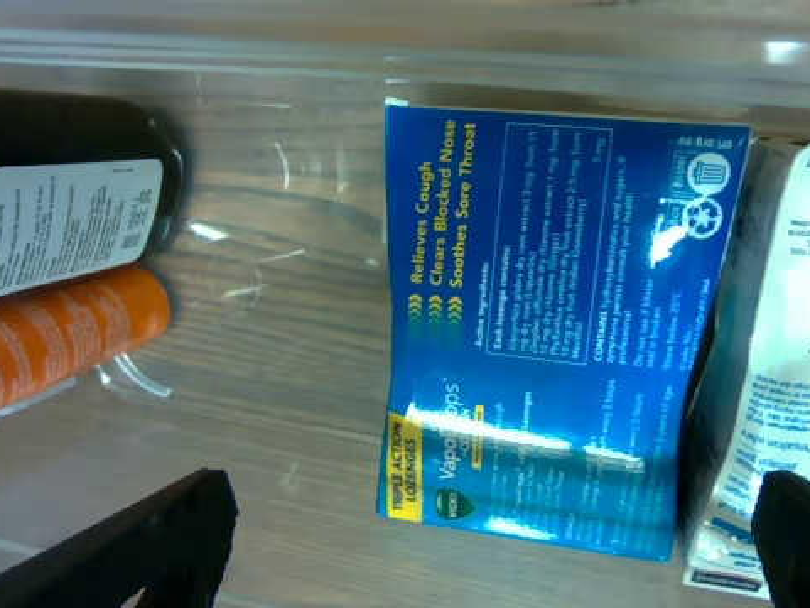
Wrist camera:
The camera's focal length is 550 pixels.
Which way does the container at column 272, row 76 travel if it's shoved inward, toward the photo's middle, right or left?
right
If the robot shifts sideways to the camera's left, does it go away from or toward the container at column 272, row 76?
toward
